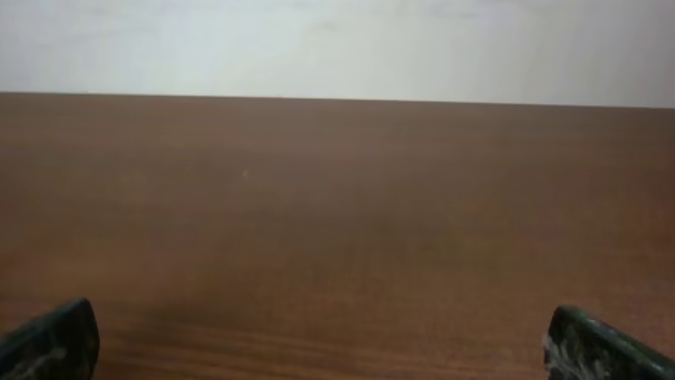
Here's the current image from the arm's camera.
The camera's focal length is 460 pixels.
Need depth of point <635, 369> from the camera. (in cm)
roughly 7.2 cm
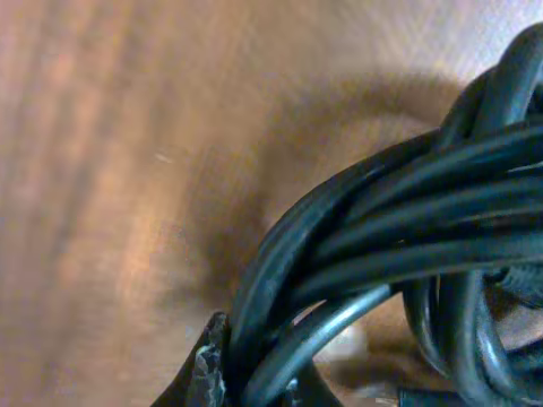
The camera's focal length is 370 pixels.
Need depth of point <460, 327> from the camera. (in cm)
roughly 7.3 cm
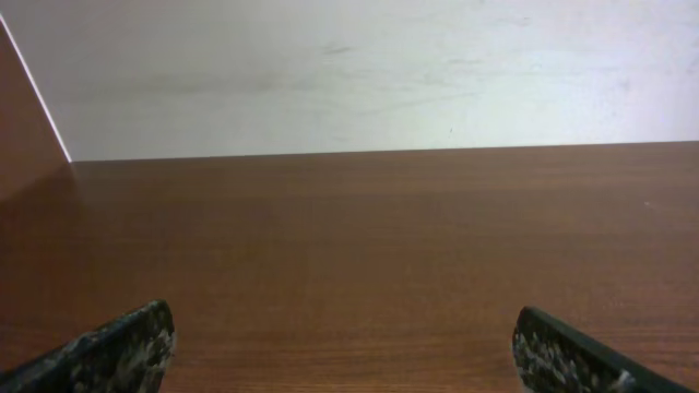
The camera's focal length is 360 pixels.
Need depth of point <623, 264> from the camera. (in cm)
roughly 35.0 cm
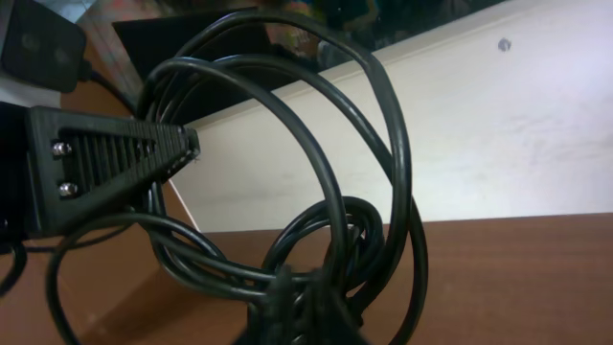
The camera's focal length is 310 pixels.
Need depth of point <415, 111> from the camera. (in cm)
roughly 60.9 cm
